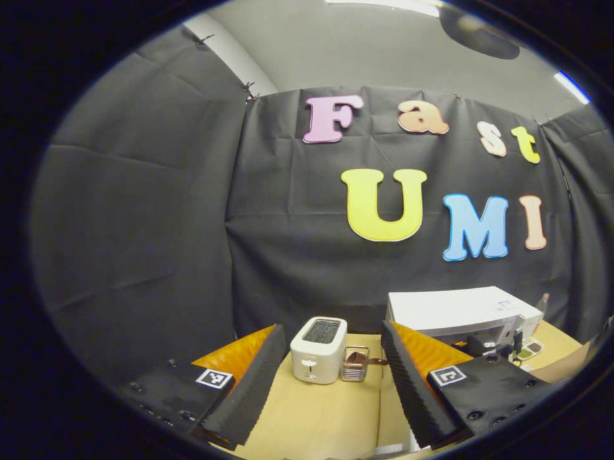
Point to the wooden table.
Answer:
[317,415]

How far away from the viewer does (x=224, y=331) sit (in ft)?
2.391

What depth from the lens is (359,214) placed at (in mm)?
770

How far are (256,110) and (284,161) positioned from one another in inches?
17.05

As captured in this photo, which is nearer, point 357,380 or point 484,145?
point 357,380

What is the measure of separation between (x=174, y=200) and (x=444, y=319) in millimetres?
884

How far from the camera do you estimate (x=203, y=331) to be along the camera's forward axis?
62.9 cm

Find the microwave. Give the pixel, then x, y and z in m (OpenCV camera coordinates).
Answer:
(458, 310), at (0.396, 0.245, 0.393)

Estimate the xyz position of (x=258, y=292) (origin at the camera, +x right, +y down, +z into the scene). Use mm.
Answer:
(-220, 310, 840)

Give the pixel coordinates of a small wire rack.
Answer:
[355,369]

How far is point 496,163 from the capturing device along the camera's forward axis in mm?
611

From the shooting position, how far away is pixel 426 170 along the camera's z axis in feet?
2.384

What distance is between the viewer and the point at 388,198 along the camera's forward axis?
2.506 feet

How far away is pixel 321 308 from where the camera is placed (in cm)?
77.8

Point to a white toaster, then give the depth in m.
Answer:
(318, 350), 0.432 m

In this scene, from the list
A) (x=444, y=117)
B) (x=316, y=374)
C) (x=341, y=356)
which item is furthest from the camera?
(x=444, y=117)

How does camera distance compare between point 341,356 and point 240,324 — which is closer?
point 341,356

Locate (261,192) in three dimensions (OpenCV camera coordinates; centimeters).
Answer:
(-20.0, -18.2, 85.4)

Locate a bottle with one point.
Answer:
[542, 301]

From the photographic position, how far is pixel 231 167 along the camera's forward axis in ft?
2.812

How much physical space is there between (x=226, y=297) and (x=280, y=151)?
77.0 centimetres

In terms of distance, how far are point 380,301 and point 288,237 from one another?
0.474 metres
